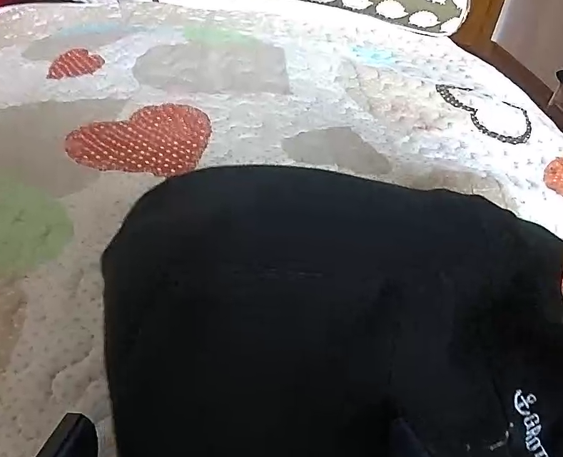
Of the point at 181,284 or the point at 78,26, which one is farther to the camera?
the point at 78,26

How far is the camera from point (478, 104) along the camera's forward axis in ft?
1.292

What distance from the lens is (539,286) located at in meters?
0.153

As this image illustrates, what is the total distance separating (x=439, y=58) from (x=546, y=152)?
201mm

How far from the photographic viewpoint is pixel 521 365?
136mm

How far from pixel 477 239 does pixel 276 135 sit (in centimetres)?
16.7

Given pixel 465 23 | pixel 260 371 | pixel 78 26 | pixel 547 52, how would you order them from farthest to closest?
pixel 465 23, pixel 547 52, pixel 78 26, pixel 260 371

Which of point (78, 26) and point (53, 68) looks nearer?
point (53, 68)

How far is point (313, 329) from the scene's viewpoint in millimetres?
115

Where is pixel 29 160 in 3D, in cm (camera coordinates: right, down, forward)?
(-15.0, -4.6, 23.6)

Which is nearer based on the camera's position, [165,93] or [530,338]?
[530,338]

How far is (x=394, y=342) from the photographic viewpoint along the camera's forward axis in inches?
4.75

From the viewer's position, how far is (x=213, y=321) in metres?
0.109

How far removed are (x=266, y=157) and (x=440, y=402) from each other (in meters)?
0.185

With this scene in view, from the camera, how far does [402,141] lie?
1.027ft

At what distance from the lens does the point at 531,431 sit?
0.406ft

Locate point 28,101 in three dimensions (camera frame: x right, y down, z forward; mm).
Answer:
(-185, -103, 284)

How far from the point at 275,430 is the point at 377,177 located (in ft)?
0.666

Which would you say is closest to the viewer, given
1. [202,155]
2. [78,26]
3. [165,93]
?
[202,155]

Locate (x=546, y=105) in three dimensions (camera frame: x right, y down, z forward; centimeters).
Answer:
(147.7, -73.8, 209.7)

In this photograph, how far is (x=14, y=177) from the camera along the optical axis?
22.3cm

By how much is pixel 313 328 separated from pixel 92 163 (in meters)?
0.184

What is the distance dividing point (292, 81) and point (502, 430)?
0.303 m
